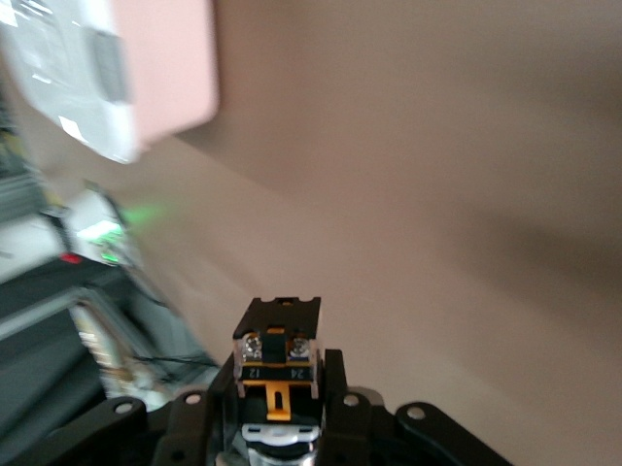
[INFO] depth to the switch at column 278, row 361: 5.1 inches
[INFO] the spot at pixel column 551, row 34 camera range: 9.8 inches
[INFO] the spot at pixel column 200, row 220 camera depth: 27.2 inches
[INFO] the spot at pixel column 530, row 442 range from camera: 15.8 inches
